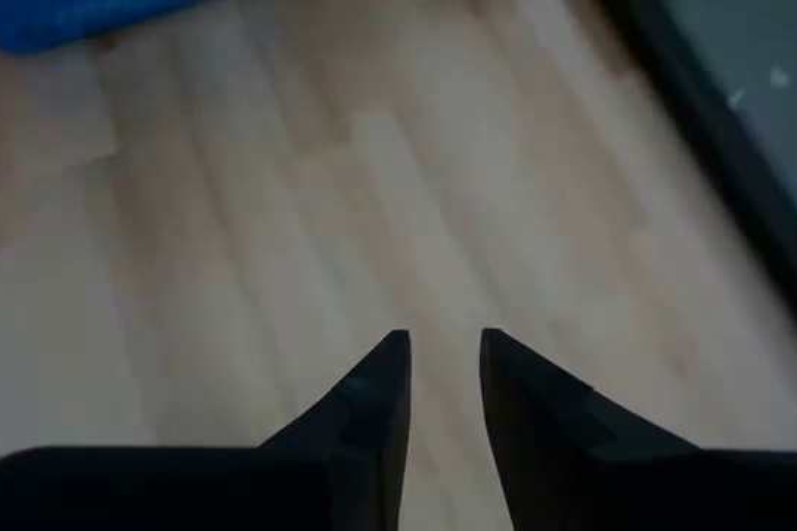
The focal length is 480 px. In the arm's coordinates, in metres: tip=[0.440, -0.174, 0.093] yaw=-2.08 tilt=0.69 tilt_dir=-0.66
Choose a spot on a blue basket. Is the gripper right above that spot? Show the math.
Blue basket: at (27, 24)
Going straight down, the gripper lands at: (396, 384)
Offset right in the picture ≈ -0.154 m
Offset up in the picture ≈ 0.137 m
Picture right, in the arm's axes = (cos(yaw), sin(yaw)) = (cos(-2.08), sin(-2.08)) = (-0.487, -0.873)
Picture up, in the arm's axes = (-sin(yaw), cos(yaw)) = (0.873, -0.487)
Move = offset right * picture right + offset up * picture up = -0.154 * (-0.487, -0.873) + 0.137 * (0.873, -0.487) = (0.195, 0.068) m
New position = tip + move = (0.440, -0.174) + (0.195, 0.068) = (0.635, -0.106) m
Distance to move = sqrt(0.195^2 + 0.068^2) = 0.207 m
Lined up (within 0.02 m)? 0.207 >= 0.02, so no
